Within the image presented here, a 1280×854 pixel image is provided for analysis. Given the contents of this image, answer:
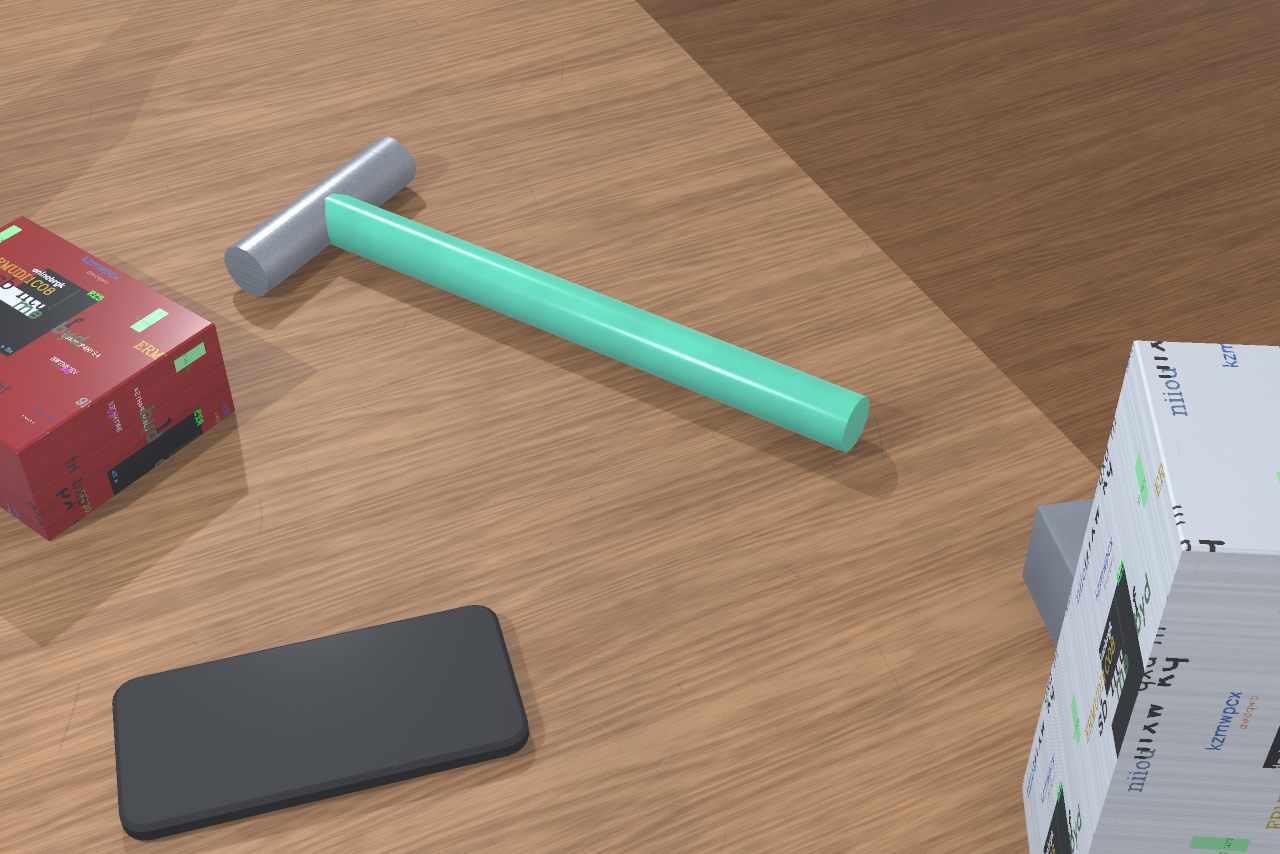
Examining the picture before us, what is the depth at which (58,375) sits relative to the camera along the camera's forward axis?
654 millimetres

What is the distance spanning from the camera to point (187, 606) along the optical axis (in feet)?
2.063

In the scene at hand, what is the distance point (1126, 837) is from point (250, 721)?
299 millimetres

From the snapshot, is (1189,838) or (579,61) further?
(579,61)

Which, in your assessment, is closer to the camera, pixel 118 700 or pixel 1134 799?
pixel 1134 799

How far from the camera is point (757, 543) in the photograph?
651 millimetres

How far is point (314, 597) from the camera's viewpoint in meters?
0.632

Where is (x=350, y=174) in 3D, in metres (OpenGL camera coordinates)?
(-0.141, 0.123, -0.800)

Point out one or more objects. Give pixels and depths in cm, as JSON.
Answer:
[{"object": "hammer", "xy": [531, 297], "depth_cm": 73.4}, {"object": "phone", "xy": [313, 721], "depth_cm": 57.8}]

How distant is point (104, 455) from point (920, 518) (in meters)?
0.328

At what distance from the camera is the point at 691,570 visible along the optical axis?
0.640 metres

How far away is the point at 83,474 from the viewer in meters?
0.653

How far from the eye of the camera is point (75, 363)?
0.659m

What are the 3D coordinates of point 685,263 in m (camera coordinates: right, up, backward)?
(0.022, 0.078, -0.788)

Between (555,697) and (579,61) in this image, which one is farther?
(579,61)

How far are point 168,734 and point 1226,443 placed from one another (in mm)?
368

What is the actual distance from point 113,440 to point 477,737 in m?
0.205

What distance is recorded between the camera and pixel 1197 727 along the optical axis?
41.7cm
